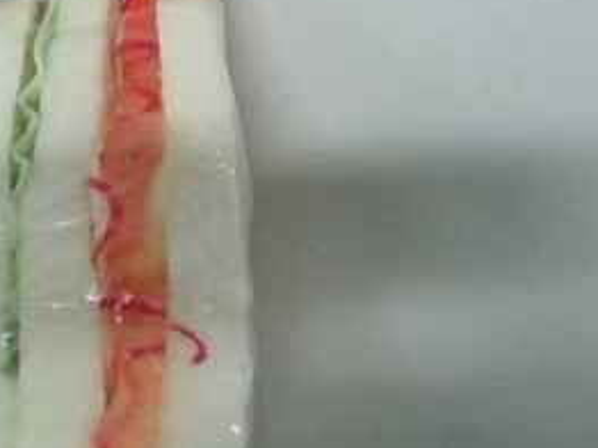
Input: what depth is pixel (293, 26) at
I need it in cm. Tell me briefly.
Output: Pixel (293, 26) has a depth from the camera of 19.3 cm.
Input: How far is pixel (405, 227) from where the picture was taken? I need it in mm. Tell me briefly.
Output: From the viewpoint of this photo, pixel (405, 227) is 206 mm away.
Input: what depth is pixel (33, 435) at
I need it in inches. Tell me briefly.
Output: From the viewpoint of this photo, pixel (33, 435) is 4.7 in away.
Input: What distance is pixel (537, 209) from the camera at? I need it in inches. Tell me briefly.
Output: The estimated depth of pixel (537, 209) from the camera is 8.3 in.
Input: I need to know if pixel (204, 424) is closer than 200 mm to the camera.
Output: Yes.
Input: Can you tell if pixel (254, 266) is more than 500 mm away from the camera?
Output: No.
